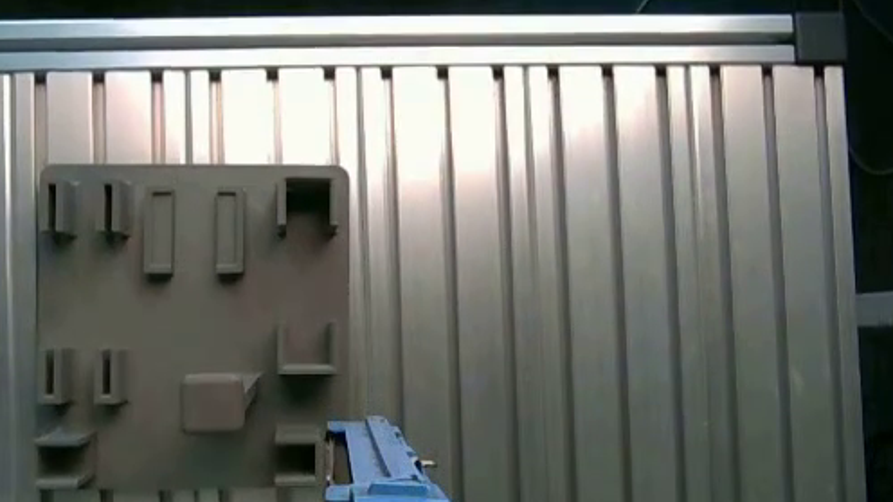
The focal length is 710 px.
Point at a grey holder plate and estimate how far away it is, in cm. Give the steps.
Pixel: (193, 281)
Edge pixels: (191, 487), (194, 168)
Apparent size = sqrt((194 - 191)^2 + (487 - 168)^2) = 319 px
Actual size: about 21.2 cm
Depth = focal length * actual size / apparent size = 710 * 21.2 / 319 = 47.2 cm
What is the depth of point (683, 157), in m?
0.507
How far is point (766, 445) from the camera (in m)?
0.504
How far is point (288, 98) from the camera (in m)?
0.493
